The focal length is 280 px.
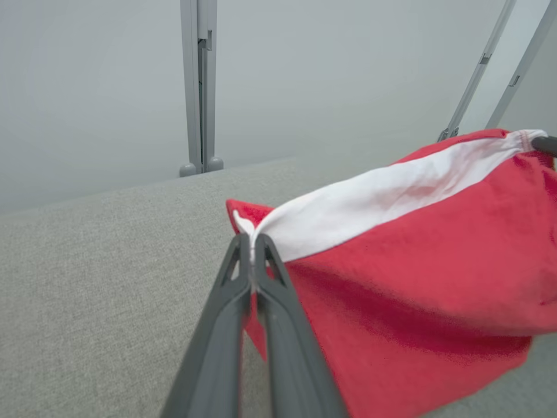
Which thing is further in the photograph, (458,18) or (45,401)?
(458,18)

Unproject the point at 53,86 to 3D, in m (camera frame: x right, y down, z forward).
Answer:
(-0.367, -0.202, 0.436)

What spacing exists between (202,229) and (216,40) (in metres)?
0.454

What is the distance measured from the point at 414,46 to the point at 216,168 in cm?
67.6

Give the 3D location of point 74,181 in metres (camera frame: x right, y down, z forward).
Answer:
(-0.398, -0.055, 0.526)

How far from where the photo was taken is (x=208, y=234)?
26.0cm

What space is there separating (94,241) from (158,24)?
1.399 ft

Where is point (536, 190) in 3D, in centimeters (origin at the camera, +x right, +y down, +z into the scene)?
(18.6, -1.3, 21.0)

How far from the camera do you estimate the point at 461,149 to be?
215 mm

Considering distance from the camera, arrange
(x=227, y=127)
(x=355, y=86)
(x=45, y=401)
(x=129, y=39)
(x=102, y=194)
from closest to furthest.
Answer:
(x=45, y=401) → (x=102, y=194) → (x=129, y=39) → (x=227, y=127) → (x=355, y=86)

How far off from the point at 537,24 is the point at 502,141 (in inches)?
41.96

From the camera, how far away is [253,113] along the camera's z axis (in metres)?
0.686

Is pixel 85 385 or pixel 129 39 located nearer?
pixel 85 385

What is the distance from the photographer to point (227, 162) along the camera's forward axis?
0.716 m

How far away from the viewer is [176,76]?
0.541 metres

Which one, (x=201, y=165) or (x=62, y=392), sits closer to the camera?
(x=62, y=392)

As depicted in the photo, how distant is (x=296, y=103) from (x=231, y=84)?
0.189 m

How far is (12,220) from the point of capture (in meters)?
0.251

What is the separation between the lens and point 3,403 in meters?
0.128

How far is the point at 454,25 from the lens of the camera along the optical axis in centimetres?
89.4

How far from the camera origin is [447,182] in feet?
0.667

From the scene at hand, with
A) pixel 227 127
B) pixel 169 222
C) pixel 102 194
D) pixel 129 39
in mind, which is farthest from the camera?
pixel 227 127

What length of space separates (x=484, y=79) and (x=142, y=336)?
1.363 m
